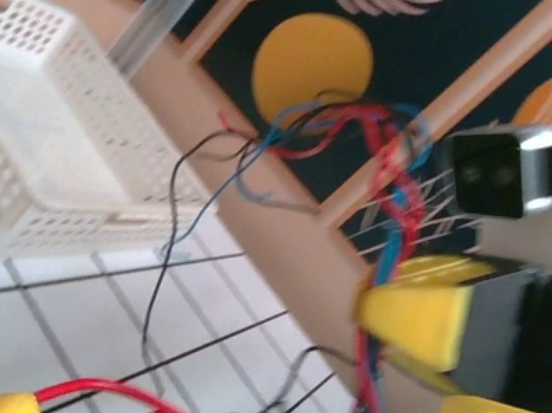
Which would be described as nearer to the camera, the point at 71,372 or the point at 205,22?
the point at 71,372

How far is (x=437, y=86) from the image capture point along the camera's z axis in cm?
74.1

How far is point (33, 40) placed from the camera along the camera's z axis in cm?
66.2

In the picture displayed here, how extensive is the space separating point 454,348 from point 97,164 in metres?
0.51

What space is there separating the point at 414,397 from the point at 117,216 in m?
0.50

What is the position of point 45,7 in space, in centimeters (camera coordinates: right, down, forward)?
(-27.7, -23.9, 64.1)

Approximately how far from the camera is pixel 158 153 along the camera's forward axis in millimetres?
625

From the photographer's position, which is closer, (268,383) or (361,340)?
(361,340)

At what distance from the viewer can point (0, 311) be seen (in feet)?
1.25

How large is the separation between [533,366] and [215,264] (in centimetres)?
48.4

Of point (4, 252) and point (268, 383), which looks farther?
point (268, 383)

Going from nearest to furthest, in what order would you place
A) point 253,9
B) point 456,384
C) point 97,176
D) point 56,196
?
point 456,384, point 56,196, point 97,176, point 253,9

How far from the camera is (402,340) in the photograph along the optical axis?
0.21m

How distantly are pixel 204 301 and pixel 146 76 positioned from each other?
1.540ft

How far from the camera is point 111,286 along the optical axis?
1.634 feet

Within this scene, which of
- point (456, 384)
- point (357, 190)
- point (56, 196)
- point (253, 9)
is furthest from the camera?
point (253, 9)

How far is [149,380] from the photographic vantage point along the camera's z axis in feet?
1.47

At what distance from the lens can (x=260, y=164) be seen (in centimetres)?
83.7

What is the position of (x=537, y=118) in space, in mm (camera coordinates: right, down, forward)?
(317, -107, 696)

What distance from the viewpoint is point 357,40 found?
2.561ft

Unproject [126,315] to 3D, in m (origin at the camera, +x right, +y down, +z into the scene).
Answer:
(-0.135, 0.099, 0.485)

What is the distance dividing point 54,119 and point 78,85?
0.07m

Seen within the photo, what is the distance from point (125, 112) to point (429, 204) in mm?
409
